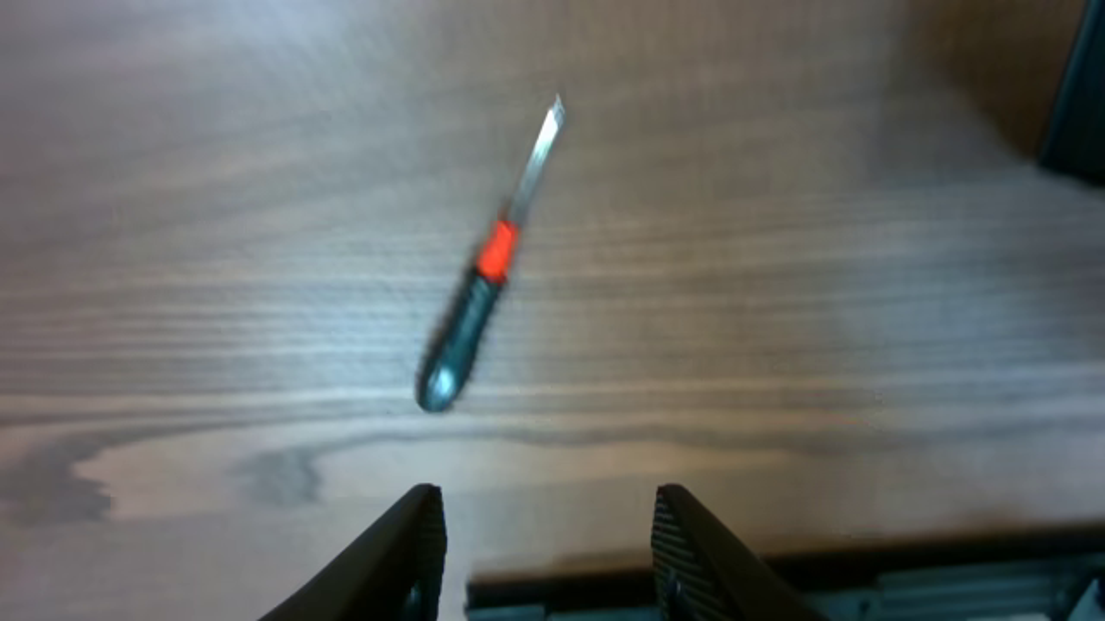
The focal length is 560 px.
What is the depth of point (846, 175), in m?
0.223
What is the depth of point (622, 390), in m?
0.277
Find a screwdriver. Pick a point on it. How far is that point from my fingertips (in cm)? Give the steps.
Where the fingertips would meet: pixel (547, 510), depth ≈ 9.5 cm
Screwdriver: pixel (446, 368), depth ≈ 24.4 cm
Forward = object depth - fingertip depth = 24.4 - 9.5 = 14.9 cm
Right of the fingertips ≈ -4.6 cm
Down from the fingertips ≈ -0.9 cm
Total distance = √(forward² + right² + down²) = √(14.9² + (-4.6)² + (-0.9)²) = 15.6 cm
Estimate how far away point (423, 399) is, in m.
0.253
